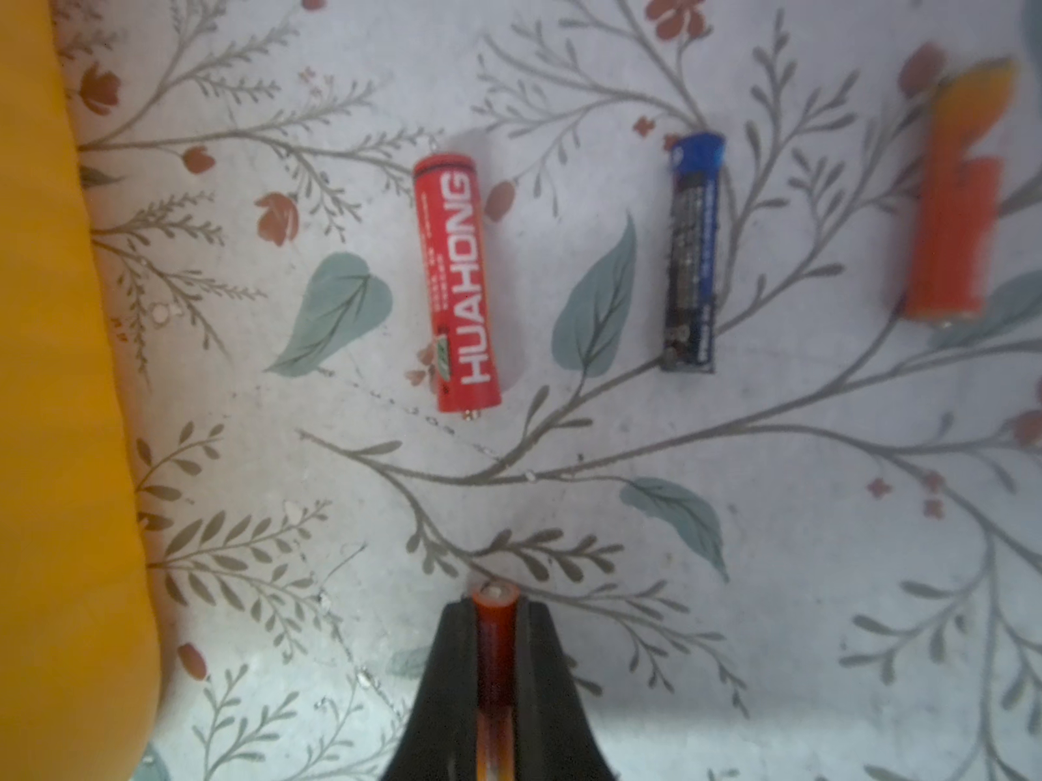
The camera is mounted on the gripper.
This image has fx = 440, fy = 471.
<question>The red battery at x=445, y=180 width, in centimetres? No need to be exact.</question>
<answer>1 centimetre.</answer>
